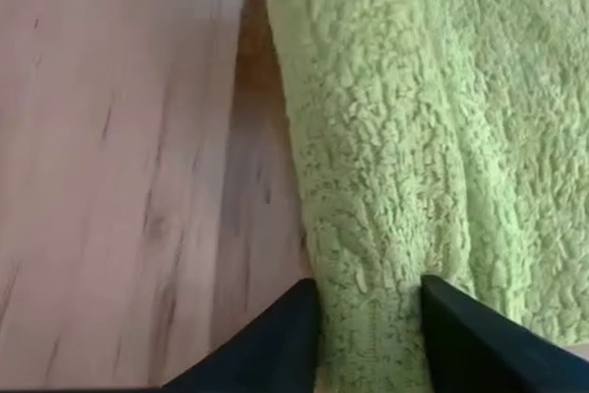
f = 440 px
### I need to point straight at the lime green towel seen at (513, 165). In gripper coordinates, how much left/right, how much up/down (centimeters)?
Right 3.7 centimeters; up 2.9 centimeters.

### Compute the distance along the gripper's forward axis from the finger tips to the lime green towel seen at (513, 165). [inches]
0.7 inches.

